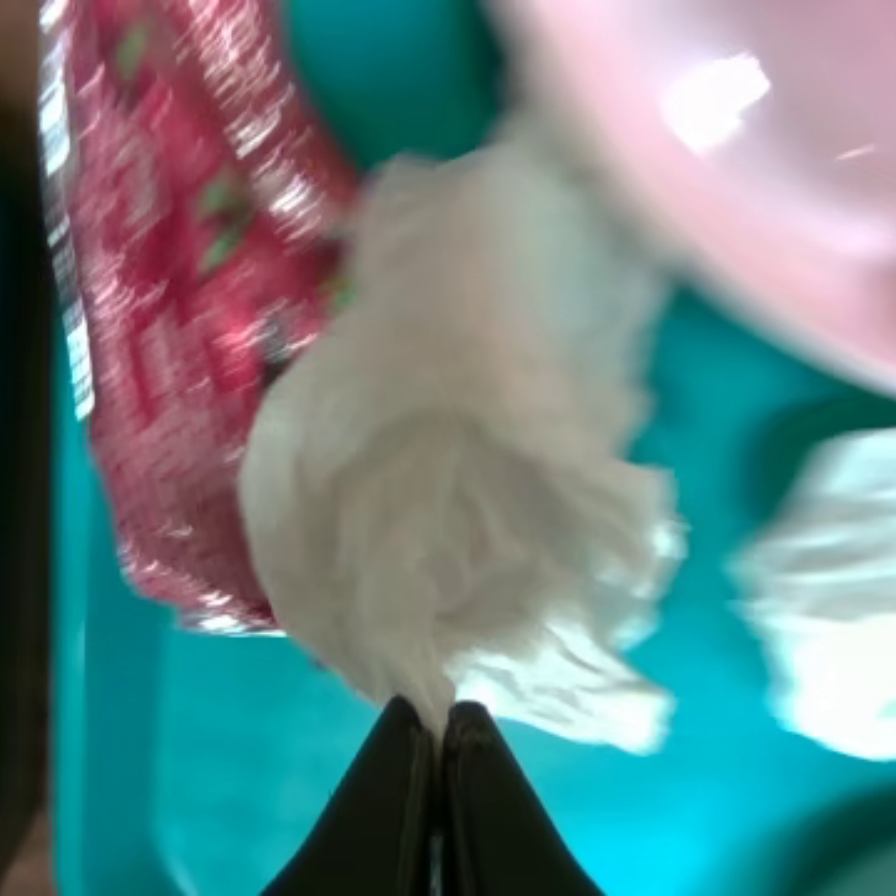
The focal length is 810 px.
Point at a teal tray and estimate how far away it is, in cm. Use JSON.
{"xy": [212, 730], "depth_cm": 16.9}
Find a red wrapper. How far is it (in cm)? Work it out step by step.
Location: (200, 175)
Edges: (65, 316), (324, 316)
Apparent span = 324 - 65 = 259 px
Real span ~ 3.7 cm
Distance = focal length * real span / apparent span = 810 * 3.7 / 259 = 11.6 cm
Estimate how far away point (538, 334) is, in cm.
11.1
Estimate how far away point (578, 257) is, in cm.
11.4
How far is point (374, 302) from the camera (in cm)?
11.3
